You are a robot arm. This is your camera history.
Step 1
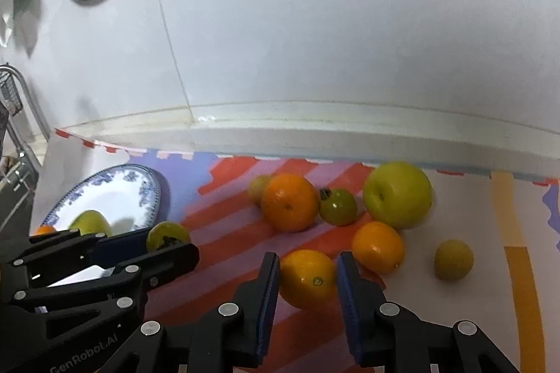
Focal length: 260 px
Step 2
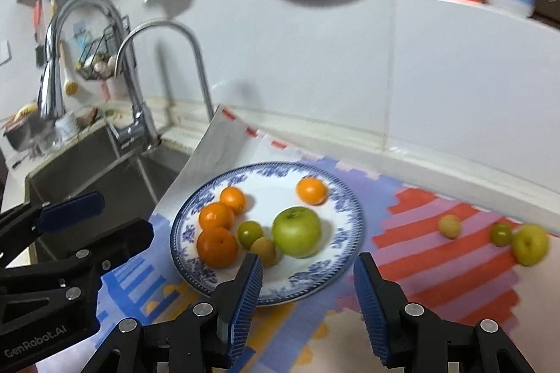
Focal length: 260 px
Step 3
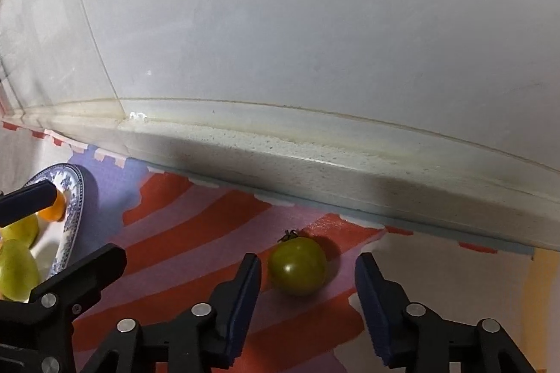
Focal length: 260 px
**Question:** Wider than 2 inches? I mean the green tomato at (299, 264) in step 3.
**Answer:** No.

